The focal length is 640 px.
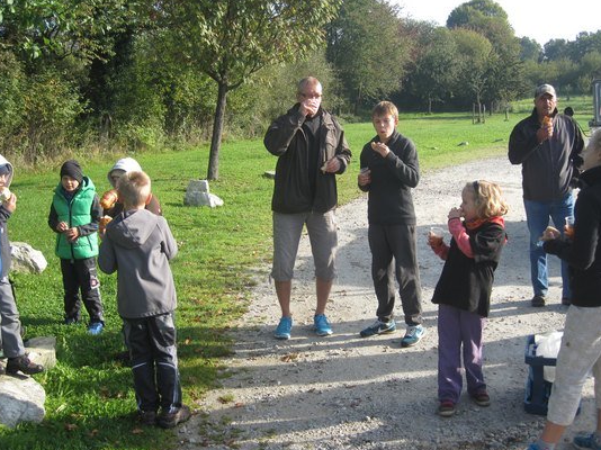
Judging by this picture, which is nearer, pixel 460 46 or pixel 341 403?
pixel 341 403

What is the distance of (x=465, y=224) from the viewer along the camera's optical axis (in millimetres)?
4260

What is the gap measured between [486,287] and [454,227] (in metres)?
0.45

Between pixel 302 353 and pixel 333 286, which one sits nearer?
pixel 302 353

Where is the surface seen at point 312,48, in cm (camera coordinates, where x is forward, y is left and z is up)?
(1487, -28, 410)

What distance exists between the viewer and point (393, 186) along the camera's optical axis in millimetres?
5374

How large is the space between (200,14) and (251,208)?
14.2ft

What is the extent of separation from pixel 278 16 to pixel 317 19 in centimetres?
89

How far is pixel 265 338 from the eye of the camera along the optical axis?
5.68 metres

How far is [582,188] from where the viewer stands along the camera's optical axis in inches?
142

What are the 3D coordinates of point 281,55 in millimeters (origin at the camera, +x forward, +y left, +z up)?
(14683, 426, 3890)

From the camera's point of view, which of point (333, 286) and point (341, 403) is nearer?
point (341, 403)

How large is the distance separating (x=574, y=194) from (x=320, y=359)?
8854mm

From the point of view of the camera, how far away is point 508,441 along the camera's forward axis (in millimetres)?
3820

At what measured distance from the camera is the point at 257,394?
460cm

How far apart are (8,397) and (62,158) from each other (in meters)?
16.7

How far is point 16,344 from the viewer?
448cm

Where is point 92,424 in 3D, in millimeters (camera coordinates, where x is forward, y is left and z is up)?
(4025, 1304, -1254)

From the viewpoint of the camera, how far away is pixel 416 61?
202 feet

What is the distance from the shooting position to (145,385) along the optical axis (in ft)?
13.3

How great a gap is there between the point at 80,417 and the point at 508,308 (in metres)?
4.02

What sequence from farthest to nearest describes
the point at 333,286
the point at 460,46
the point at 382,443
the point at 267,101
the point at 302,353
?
1. the point at 460,46
2. the point at 267,101
3. the point at 333,286
4. the point at 302,353
5. the point at 382,443

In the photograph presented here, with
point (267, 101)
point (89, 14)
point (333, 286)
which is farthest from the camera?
point (267, 101)
